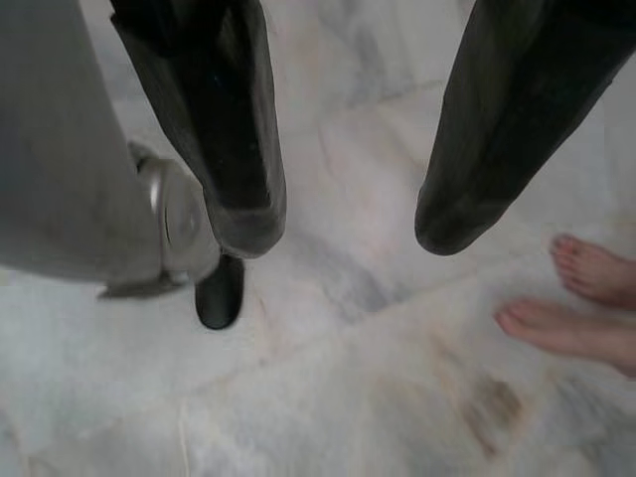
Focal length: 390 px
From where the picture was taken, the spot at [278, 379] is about 576 millimeters away.
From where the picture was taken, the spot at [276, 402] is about 571 millimeters away.
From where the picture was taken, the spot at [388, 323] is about 602 millimeters away.
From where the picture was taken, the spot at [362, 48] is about 657 millimeters away.
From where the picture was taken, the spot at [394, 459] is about 577 millimeters away.
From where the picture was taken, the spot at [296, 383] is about 577 millimeters away.
